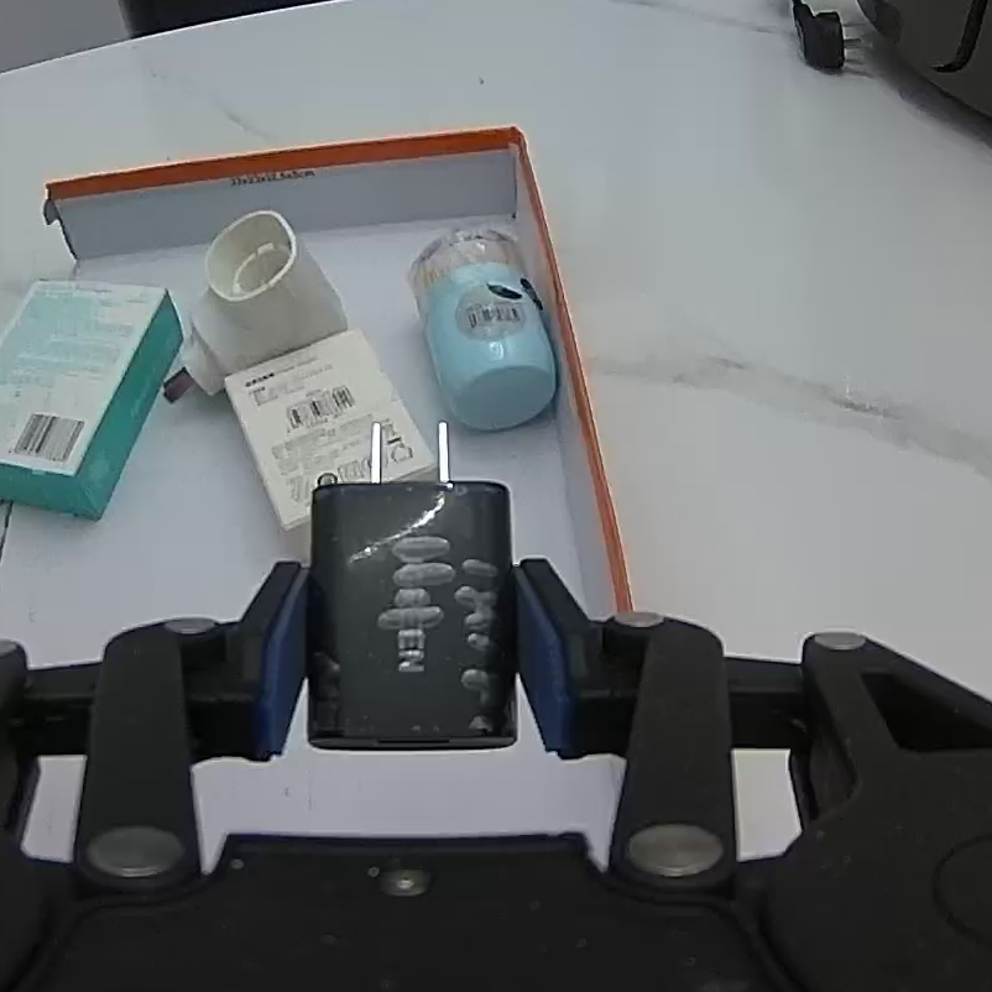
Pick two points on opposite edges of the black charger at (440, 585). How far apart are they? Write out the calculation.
Real span ≈ 2.9 cm
Endpoints: (312, 585), (511, 585)
Apparent span = 511 − 312 = 199 px
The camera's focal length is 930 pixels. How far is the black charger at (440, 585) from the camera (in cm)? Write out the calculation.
Depth = focal length × real span ÷ apparent span = 930 × 2.9 ÷ 199 = 13.6 cm
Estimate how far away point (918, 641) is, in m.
0.276
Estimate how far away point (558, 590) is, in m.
0.120
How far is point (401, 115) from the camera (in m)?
0.508
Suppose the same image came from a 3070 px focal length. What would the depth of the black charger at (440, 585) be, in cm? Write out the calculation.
Depth = focal length × real span ÷ apparent span = 3070 × 2.9 ÷ 199 = 44.7 cm
